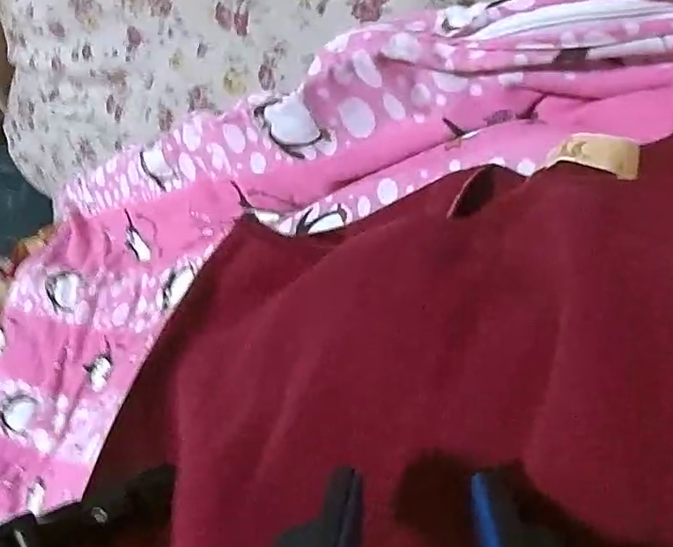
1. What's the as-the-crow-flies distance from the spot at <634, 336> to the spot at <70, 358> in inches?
~21.4 inches
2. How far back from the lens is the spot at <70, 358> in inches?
~20.3 inches
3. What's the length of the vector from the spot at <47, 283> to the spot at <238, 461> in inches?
~19.2 inches
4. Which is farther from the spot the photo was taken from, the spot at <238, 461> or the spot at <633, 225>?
The spot at <238, 461>
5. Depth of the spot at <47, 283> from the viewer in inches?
~21.8 inches
